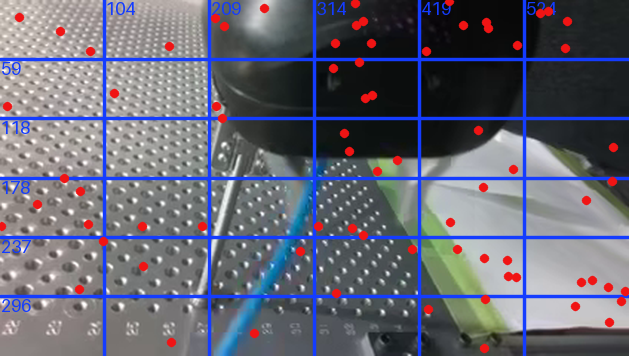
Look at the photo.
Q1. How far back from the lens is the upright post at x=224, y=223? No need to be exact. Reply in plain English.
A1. It's about 26 cm away.

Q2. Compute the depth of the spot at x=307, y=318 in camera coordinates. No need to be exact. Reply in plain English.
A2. The camera is 31 cm from the spot at x=307, y=318.

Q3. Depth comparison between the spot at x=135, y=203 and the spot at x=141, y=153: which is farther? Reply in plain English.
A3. The spot at x=141, y=153, I'd say.

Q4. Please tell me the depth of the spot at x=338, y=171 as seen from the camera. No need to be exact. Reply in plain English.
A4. It's 48 cm away.

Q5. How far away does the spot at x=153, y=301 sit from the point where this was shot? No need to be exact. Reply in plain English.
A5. Roughly 28 cm.

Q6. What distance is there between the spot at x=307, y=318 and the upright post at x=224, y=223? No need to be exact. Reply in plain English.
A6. It comes to 10 cm.

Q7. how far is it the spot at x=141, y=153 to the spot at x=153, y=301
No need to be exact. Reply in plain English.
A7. I get 16 cm.

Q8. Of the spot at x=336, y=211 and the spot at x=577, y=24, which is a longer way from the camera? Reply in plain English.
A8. The spot at x=577, y=24, it's more distant.

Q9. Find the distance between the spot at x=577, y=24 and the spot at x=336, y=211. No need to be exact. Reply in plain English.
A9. It comes to 59 cm.

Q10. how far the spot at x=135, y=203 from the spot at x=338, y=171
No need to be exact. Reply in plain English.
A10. It comes to 22 cm.

